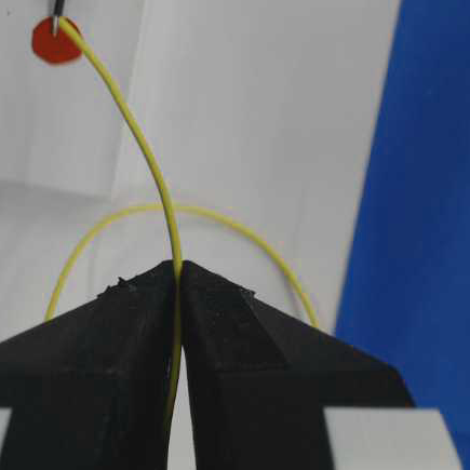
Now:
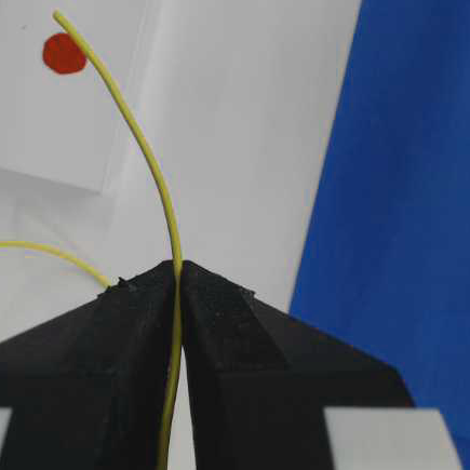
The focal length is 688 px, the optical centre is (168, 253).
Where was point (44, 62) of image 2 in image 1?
[34, 51]
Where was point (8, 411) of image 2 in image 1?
on the gripper
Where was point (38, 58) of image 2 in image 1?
[26, 47]
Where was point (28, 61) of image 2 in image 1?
[15, 49]
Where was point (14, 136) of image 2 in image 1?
[2, 139]
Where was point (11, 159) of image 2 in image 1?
[0, 165]
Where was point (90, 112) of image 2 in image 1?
[88, 108]
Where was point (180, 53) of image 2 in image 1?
[192, 34]
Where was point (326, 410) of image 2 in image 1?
on the gripper
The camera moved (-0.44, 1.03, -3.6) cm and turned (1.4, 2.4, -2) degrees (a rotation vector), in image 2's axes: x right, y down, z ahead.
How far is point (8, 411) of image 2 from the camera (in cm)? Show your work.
Same point in image 1: it moves with the camera, so can't triangulate
Estimated depth ≈ 6.9 cm
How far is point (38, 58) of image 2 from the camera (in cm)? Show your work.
Same point in image 1: (26, 47)
Lens distortion: small
Corrected for the turn = (26, 47) rotated by (-1.4, -2.4, 2) degrees = (4, 58)
Parallax in x = 4 - 38 = -34 px
Pixels from centre = 4 - 168 = -164 px
Depth = (focal length × move right - pixels from centre × move ahead) / parallax = (688 × (-0.44) - (-164) × (-3.6)) / (-34) = (-302.72 - 590.4) / (-34) = -893.12 / (-34) = 26.3 cm
